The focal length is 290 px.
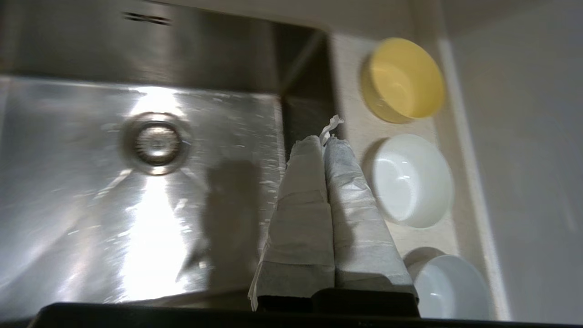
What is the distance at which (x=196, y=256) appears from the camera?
499 mm

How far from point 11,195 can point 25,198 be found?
0.019m

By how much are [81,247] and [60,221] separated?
0.053m

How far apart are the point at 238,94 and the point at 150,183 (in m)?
0.240

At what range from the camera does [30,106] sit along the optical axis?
48.3 cm

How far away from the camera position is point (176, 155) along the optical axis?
537mm

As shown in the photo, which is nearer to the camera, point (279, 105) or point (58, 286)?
point (58, 286)

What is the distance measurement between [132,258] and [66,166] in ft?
0.622

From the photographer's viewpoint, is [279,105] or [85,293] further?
[279,105]

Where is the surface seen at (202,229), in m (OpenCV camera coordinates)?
(-0.160, 0.114, 0.515)

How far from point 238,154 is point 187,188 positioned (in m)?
0.115

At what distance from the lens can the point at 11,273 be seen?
41.8cm

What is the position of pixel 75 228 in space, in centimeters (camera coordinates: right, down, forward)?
(-34.5, 10.1, 45.8)

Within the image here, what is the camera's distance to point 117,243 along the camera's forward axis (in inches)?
18.46

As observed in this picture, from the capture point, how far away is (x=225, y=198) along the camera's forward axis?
545mm

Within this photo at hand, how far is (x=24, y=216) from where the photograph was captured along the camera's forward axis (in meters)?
0.443

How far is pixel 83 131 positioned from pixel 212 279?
1.108ft

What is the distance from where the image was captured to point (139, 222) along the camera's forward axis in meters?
0.489

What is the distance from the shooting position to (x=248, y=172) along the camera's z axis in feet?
1.878

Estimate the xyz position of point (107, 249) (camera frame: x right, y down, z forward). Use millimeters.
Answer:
(-297, 135, 463)
